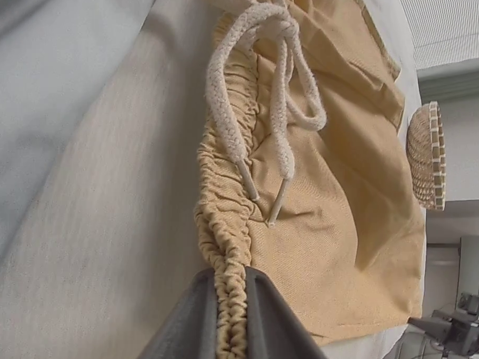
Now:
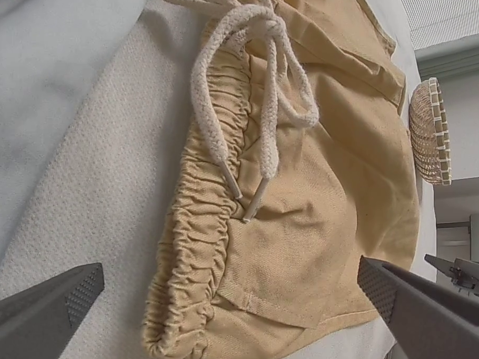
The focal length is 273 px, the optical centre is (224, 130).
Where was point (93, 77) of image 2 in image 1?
[75, 120]
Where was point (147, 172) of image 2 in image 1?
[129, 214]
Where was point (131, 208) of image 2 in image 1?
[112, 251]
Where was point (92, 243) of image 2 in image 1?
[70, 285]
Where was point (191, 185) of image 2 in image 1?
moved
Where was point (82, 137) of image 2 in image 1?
[63, 179]
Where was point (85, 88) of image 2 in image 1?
[65, 133]
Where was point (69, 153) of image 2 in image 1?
[48, 196]
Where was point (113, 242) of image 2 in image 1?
[91, 284]
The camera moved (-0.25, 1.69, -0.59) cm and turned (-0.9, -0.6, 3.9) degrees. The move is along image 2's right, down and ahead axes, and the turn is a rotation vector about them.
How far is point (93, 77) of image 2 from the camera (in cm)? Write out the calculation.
In image 1: (75, 120)
Lens distortion: too large to triangulate
Estimated depth ≈ 8.8 cm
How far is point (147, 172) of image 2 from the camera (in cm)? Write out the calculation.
In image 1: (129, 214)
Lens distortion: too large to triangulate
Estimated depth ≈ 10.9 cm
